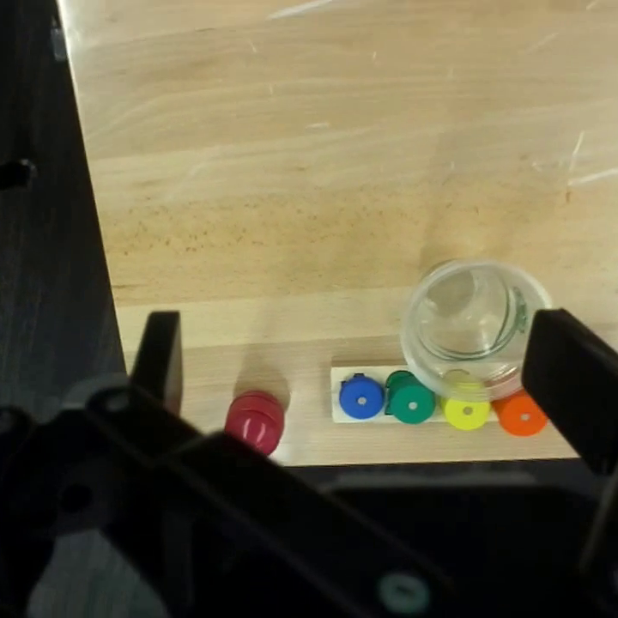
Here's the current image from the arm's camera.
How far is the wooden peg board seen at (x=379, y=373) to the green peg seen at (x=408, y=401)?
3.6 centimeters
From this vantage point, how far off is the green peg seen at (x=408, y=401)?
51.6 centimeters
